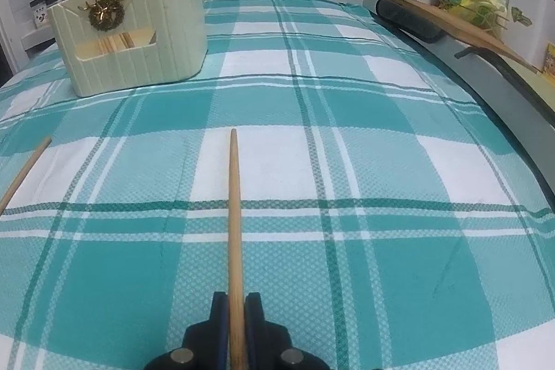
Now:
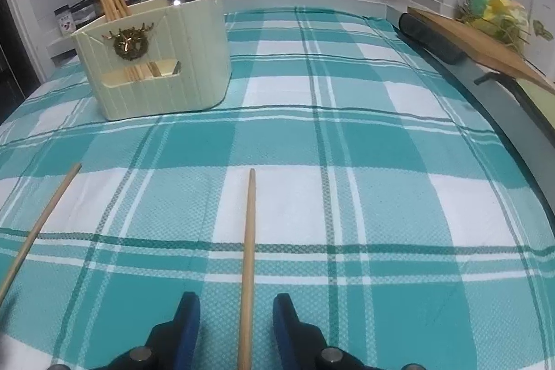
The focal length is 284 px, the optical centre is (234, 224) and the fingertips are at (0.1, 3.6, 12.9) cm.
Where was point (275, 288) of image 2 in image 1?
[264, 246]
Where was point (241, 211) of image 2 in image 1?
[223, 170]
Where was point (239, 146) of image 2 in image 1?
[217, 110]
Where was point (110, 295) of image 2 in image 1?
[77, 265]
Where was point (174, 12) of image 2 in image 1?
out of view
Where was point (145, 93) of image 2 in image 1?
[119, 65]
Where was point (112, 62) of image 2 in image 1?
[86, 33]
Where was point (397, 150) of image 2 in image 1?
[382, 113]
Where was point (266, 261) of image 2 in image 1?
[252, 218]
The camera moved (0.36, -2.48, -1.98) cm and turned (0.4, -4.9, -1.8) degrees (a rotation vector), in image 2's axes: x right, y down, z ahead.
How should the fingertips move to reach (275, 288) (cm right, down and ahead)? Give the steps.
Match in image 1: (264, 246)
Lens distortion: small
Corrected for the turn = (264, 246) rotated by (-0.4, 4.9, 1.8) degrees = (288, 250)
Shift in y = 250 - 288 = -38 px
Pixels from centre = 250 - 224 = 26 px
Depth = (focal length × move down - pixels from centre × move ahead) / shift = (284 × (-2.48) - 26 × (-1.98)) / (-38) = (-704.32 - (-51.48)) / (-38) = -652.84 / (-38) = 17.2 cm
Right of the camera = (x - centre x) × depth / focal length = (275 - 234) × 17.2 / 284 = 2.5 cm
Down from the camera = (y - centre y) × depth / focal length = (288 - 224) × 17.2 / 284 = 3.9 cm
Offset = (right, down, depth) - fingertips = (2.5, 3.9, 17.2) - (0.1, 3.6, 12.9) = (2.4, 0.3, 4.3) cm
Between the fingers? no
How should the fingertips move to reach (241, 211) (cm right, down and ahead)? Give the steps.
Match in image 1: (223, 170)
Lens distortion: small
Corrected for the turn = (223, 170) rotated by (-0.4, 4.9, 1.8) degrees = (249, 172)
Shift in y = 172 - 211 = -39 px
Pixels from centre = 172 - 224 = -52 px
Depth = (focal length × move down - pixels from centre × move ahead) / shift = (284 × (-2.48) - (-52) × (-1.98)) / (-39) = (-704.32 - 102.96) / (-39) = -807.28 / (-39) = 20.7 cm
Right of the camera = (x - centre x) × depth / focal length = (241 - 234) × 20.7 / 284 = 0.5 cm
Down from the camera = (y - centre y) × depth / focal length = (211 - 224) × 20.7 / 284 = -0.9 cm
Offset = (right, down, depth) - fingertips = (0.5, -0.9, 20.7) - (0.1, 3.6, 12.9) = (0.4, -4.5, 7.8) cm
Between the fingers? no
